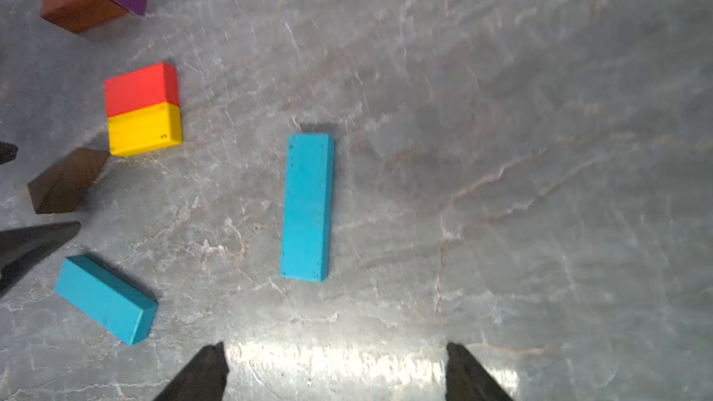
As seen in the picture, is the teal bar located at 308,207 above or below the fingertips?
above
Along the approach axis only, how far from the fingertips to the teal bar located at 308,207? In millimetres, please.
122
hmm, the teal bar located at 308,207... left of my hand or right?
left
